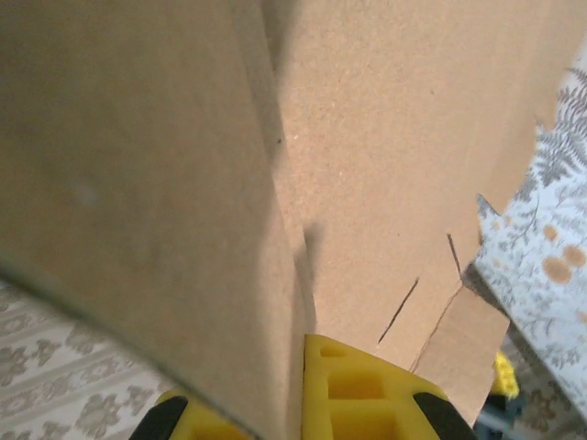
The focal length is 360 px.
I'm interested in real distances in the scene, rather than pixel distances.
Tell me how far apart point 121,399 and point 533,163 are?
739 mm

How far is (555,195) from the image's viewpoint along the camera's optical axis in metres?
0.445

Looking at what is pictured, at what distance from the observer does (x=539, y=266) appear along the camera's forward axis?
1.664 ft

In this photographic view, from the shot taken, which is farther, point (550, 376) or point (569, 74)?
point (550, 376)

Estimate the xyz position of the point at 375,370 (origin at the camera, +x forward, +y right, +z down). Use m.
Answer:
(0.072, 0.016, 0.030)

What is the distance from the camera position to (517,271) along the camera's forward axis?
0.551 metres

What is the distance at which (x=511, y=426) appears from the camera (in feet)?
1.112

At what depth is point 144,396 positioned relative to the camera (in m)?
0.618

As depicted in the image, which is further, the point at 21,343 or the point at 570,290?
the point at 21,343

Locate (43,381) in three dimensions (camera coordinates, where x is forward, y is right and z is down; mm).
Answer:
(628, -449, 288)

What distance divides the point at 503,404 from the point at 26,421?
2.393 ft

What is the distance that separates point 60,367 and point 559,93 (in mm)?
863

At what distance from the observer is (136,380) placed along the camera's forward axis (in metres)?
0.628

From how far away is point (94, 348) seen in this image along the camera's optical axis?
2.136ft

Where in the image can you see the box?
(404,137)

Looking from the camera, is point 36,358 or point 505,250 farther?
point 36,358

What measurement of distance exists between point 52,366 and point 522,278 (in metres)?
0.813

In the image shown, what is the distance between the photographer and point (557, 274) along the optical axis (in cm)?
48.5
